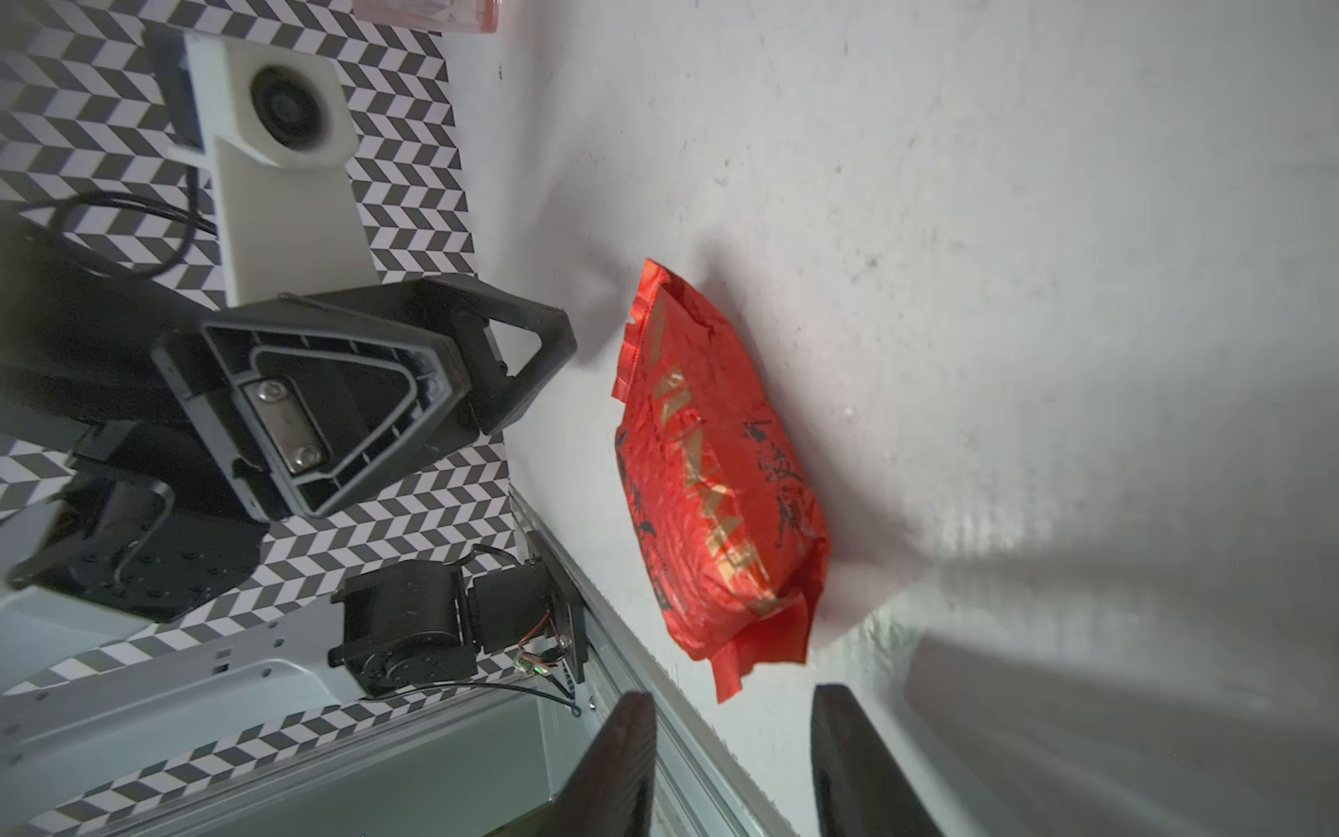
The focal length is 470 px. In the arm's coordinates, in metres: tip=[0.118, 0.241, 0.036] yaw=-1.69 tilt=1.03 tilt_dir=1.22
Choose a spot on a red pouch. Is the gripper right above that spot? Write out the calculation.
Red pouch: pixel (727, 518)
Spot straight below the gripper: (733, 686)
Error right in the image ≈ 0.001 m
Error up in the image ≈ 0.037 m
Image right, in the arm's axes = (cos(yaw), sin(yaw)) = (cos(-1.69), sin(-1.69)) = (-0.119, -0.993)
Image up, in the arm's axes = (-sin(yaw), cos(yaw)) = (0.993, -0.119)
Move = error right × image right + error up × image up = 0.001 × (-0.119, -0.993) + 0.037 × (0.993, -0.119) = (0.037, -0.005) m
New position = tip + move = (0.118, 0.241) + (0.037, -0.005) = (0.155, 0.236) m
Length of the move = √(0.037² + (-0.005)²) = 0.037 m
Lined up (within 0.02 m)? 0.037 ≥ 0.02, so no
